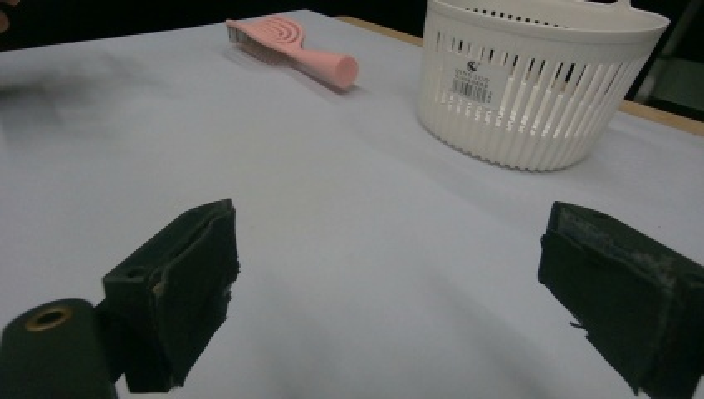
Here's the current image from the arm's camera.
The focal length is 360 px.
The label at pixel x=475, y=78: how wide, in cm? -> 2.6 centimetres
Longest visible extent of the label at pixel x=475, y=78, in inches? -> 1.8 inches
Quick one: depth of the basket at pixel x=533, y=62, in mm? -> 221 millimetres
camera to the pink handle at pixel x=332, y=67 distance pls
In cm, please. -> 35.0 centimetres
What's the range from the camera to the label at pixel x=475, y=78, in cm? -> 24.7 centimetres
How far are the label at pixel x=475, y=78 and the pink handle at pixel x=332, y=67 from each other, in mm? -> 153 millimetres
